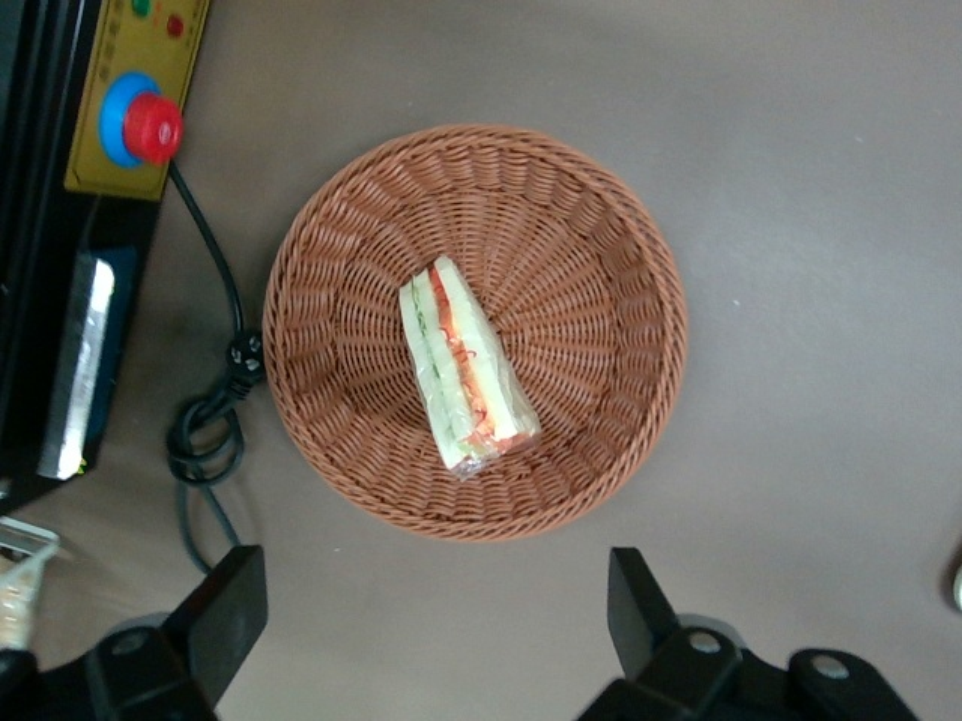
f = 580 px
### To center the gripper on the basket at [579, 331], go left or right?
Right, that's it.

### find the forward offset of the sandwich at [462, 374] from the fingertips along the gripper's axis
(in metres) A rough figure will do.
Close to 0.20 metres.

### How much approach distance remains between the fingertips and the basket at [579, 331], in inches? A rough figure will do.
Roughly 11 inches.

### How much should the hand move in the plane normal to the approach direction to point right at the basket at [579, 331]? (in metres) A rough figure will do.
Move the gripper 0.08 metres to the right and 0.03 metres up.

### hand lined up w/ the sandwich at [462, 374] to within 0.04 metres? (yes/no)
yes

